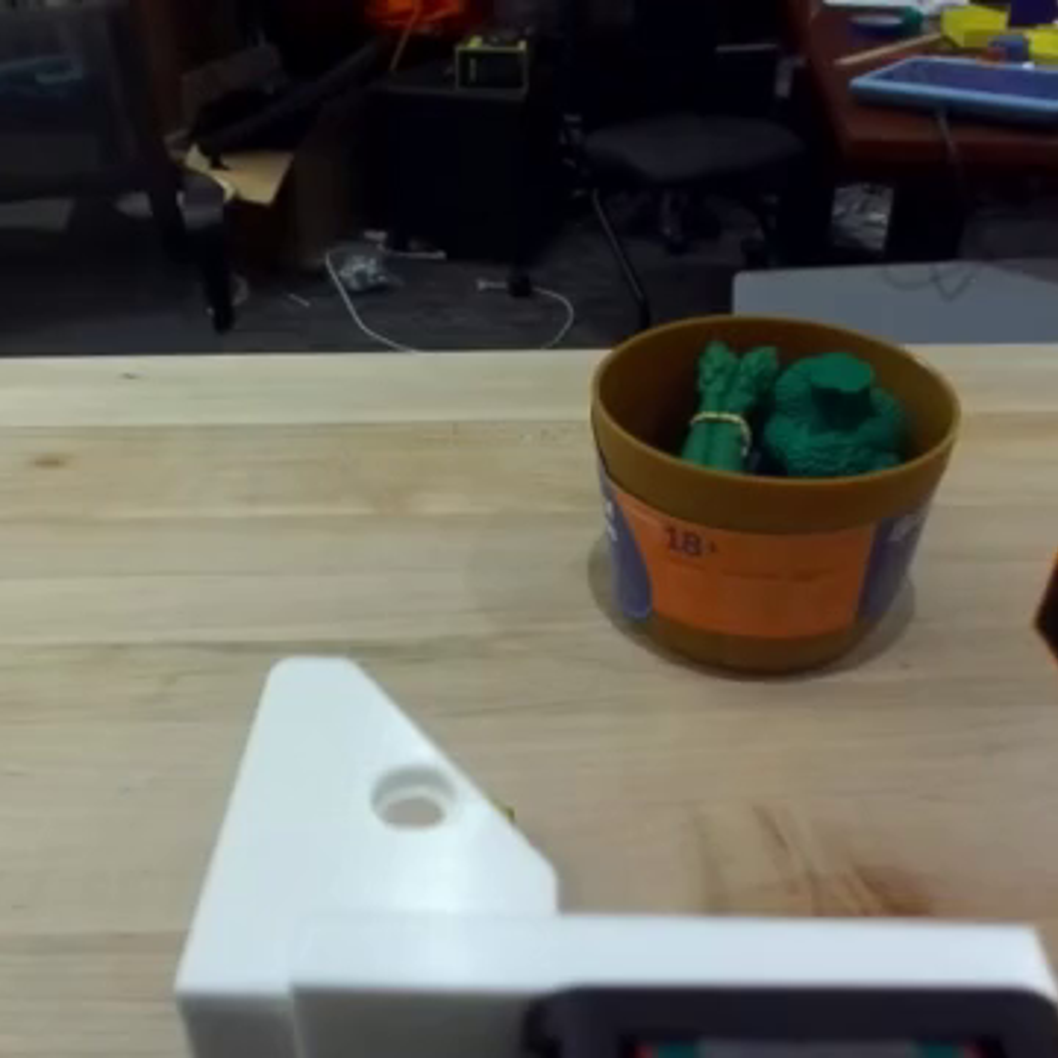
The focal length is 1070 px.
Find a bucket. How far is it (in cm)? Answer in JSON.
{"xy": [759, 559], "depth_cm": 38.2}
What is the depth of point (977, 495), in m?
0.534
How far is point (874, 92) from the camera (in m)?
1.493
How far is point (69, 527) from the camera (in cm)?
51.4
